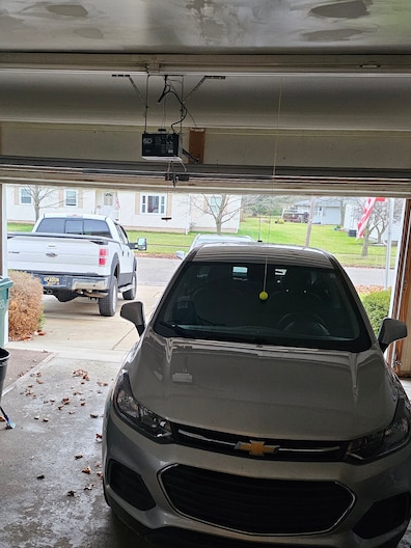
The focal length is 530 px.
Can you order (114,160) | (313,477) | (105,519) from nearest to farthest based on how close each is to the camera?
(313,477), (105,519), (114,160)

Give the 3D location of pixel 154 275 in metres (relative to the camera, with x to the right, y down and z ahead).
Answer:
(-1.66, 0.07, 16.83)

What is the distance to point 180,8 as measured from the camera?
9.81 feet

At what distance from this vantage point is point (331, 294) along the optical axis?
4.06 metres

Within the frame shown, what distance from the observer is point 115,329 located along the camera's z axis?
31.1 ft

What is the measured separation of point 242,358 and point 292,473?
0.83 metres

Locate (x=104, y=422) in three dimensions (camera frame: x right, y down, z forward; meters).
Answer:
(-0.61, 0.90, 3.08)

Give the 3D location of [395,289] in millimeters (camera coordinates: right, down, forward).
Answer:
(2756, 238, 7907)

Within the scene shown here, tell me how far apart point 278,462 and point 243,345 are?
97 centimetres

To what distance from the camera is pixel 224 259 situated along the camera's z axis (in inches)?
164

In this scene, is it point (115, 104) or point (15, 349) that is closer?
point (115, 104)

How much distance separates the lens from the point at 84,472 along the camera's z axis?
4.00 meters

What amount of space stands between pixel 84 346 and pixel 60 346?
37 centimetres

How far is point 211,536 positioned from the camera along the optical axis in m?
2.52

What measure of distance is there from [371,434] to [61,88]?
416 centimetres

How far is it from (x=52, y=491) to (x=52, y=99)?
4.02 m

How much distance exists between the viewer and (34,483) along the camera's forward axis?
3.78 m

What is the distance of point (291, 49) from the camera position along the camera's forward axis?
3731 millimetres

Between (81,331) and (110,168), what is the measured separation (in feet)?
11.2

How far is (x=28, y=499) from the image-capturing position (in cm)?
353

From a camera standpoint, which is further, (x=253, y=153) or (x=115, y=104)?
(x=253, y=153)

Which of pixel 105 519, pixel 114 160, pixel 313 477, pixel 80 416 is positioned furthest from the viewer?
pixel 114 160

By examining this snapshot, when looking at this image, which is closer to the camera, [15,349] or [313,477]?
[313,477]
